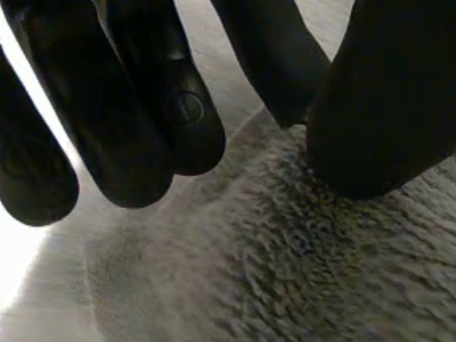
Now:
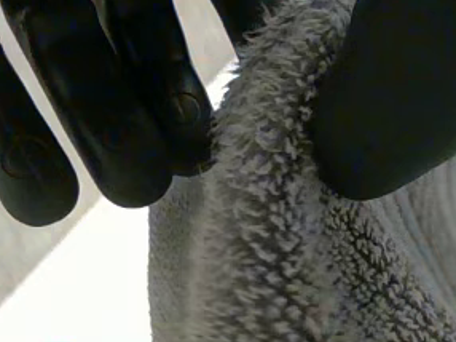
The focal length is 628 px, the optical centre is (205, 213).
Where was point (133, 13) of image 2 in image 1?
moved
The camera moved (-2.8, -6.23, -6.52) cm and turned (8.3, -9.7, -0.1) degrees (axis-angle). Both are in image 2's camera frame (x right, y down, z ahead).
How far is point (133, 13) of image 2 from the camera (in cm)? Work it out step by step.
In image 1: it moved, so can't triangulate
Depth ~ 13.1 cm
